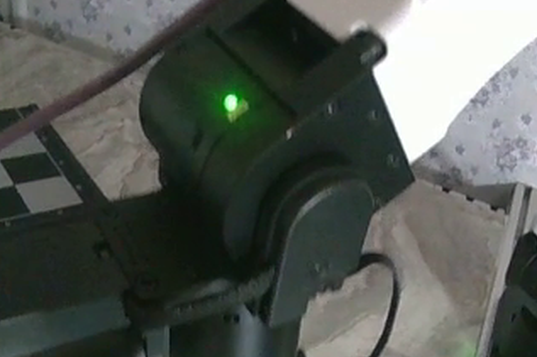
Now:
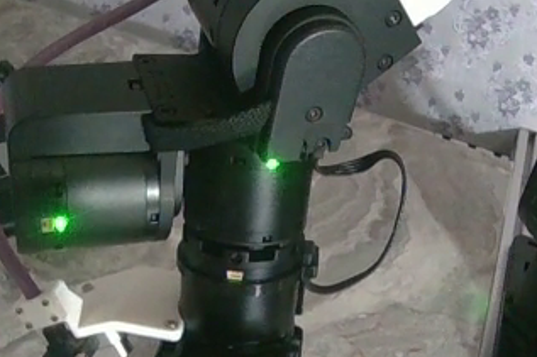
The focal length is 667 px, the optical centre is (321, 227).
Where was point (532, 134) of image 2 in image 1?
[528, 189]
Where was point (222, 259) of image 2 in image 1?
moved
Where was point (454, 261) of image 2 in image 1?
[445, 311]
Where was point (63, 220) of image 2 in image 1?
moved
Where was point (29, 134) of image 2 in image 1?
moved
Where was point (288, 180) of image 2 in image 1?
moved
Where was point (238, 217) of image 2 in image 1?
moved
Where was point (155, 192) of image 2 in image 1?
moved
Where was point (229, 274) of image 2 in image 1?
moved
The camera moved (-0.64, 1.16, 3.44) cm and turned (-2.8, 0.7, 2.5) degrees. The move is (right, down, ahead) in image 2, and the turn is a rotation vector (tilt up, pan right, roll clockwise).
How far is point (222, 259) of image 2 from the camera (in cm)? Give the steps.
In image 1: it moved, so can't triangulate
Depth by eye ≈ 28.1 cm
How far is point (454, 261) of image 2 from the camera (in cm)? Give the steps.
In image 1: (445, 311)
Lens distortion: small
With the camera's turn undone = (445, 311) rotated by (2.8, -0.7, -2.5) degrees = (439, 273)
Parallax in x = 439 - 454 = -15 px
Pixels from centre = 439 - 321 = 118 px
Depth = (focal length * move right - pixels from centre * move ahead) / parallax = (667 * (-0.64) - 118 * 3.44) / (-15) = (-426.88 - 405.92) / (-15) = -832.8 / (-15) = 55.5 cm
